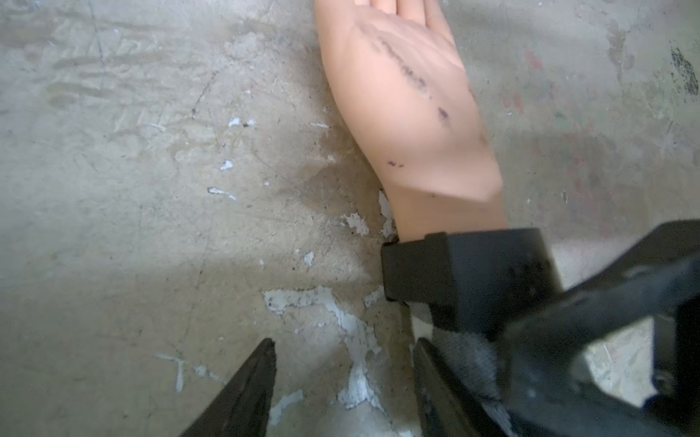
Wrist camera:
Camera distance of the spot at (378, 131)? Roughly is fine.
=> 9 centimeters
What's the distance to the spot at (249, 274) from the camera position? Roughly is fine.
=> 11 centimeters
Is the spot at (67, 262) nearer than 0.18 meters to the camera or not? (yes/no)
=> yes
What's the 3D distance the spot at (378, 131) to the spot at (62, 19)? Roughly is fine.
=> 14 centimeters
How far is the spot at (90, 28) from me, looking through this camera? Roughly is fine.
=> 10 centimeters
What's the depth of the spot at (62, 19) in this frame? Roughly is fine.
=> 10 centimeters
